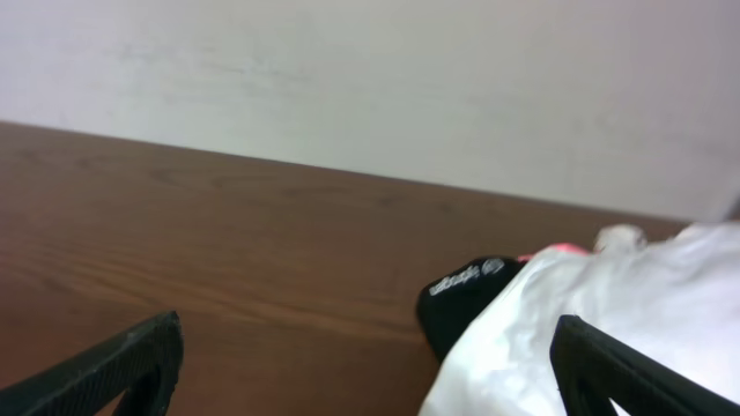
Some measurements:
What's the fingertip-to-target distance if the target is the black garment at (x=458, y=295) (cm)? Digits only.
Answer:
25.2
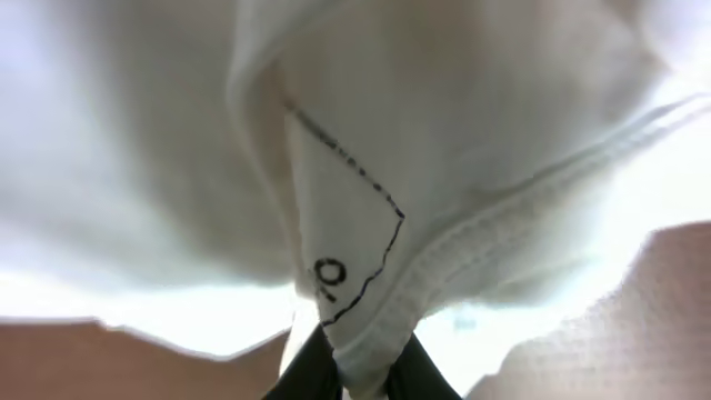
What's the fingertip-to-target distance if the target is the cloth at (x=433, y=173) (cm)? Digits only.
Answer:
5.4
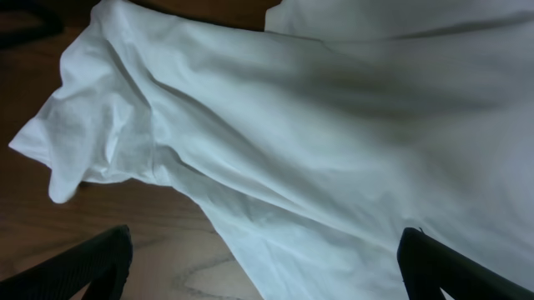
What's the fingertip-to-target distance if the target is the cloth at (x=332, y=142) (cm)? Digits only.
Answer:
18.2
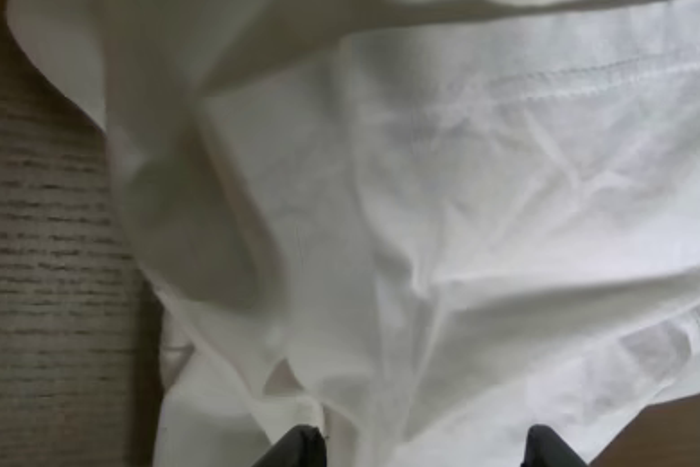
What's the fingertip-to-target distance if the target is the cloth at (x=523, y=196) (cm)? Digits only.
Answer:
9.2
